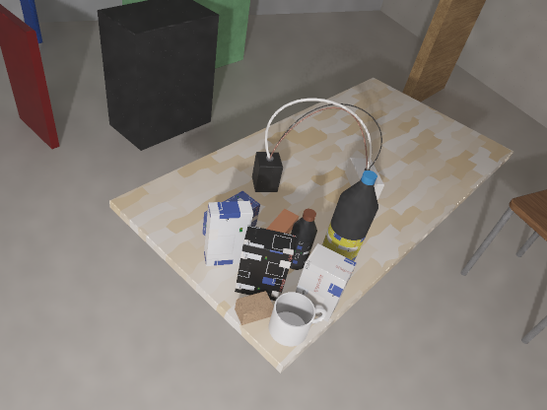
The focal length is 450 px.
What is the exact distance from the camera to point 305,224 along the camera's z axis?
105.3 centimetres

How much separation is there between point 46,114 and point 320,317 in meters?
1.849

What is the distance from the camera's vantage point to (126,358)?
157.7 cm

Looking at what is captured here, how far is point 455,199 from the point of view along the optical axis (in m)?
1.467

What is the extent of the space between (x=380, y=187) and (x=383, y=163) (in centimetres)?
21.1

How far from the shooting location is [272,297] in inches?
41.39

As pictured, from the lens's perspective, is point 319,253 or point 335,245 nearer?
point 319,253

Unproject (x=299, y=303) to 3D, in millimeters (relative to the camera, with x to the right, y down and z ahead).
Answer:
(58, 221, 1009)

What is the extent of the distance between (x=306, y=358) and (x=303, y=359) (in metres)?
0.013

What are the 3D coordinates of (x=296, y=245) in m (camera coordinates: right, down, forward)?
(0.054, 0.099, 1.087)

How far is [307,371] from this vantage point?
1664mm

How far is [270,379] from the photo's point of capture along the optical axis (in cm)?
161.3

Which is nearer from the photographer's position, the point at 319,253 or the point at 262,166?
the point at 319,253

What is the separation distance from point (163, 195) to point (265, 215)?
29.4cm

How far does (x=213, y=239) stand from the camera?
1.040 metres

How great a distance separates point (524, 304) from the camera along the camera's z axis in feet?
6.873

